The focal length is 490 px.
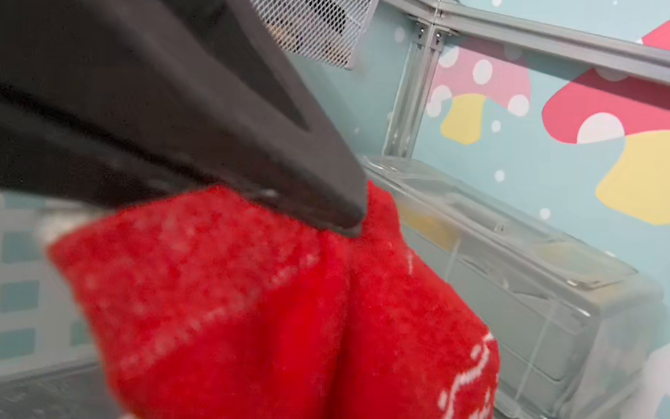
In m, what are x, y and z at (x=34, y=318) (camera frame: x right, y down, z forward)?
(-0.292, 0.104, 0.560)

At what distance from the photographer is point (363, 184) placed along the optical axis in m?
0.093

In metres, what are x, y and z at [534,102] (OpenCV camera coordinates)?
(0.265, -0.133, 0.621)

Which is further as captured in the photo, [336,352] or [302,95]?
[302,95]

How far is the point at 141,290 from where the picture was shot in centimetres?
5.4

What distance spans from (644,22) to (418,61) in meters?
0.313

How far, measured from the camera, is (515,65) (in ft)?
2.107

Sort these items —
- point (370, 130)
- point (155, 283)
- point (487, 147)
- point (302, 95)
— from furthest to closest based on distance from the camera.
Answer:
1. point (370, 130)
2. point (487, 147)
3. point (302, 95)
4. point (155, 283)

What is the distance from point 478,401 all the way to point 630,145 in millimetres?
562

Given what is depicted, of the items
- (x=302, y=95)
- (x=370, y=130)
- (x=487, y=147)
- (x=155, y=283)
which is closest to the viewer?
(x=155, y=283)

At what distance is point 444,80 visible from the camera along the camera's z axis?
2.402ft

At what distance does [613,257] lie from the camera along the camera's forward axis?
48.7 cm

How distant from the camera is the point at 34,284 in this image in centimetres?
54.8

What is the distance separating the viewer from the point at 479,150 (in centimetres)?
68.4

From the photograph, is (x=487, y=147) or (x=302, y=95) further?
(x=487, y=147)

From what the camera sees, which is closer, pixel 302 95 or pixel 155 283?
pixel 155 283

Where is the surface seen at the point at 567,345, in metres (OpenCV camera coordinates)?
(0.190, 0.103, 0.369)

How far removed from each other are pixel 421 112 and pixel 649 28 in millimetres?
333

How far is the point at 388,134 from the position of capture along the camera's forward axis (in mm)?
769

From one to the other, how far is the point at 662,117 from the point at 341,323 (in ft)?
1.899

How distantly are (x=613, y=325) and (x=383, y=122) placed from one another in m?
0.457

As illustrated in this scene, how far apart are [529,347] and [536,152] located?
0.307 metres

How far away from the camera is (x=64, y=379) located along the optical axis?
0.502 m
